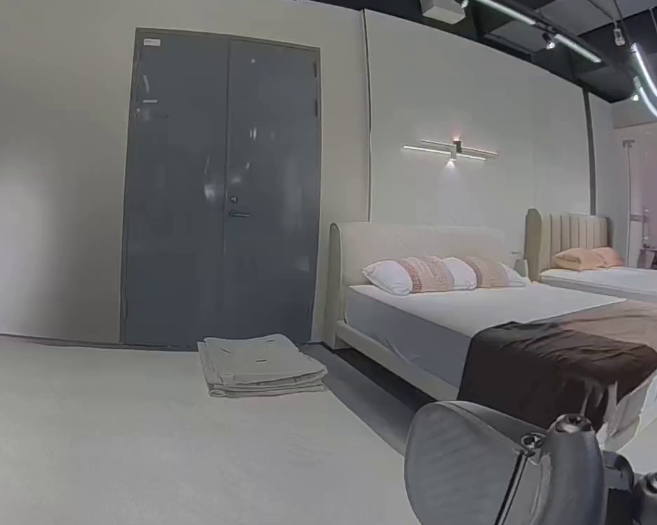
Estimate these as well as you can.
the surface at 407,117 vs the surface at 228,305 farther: The surface at 407,117
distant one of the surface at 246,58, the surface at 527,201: The surface at 527,201
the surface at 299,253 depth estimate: 303 cm
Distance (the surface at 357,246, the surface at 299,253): 44 cm
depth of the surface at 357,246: 297 cm
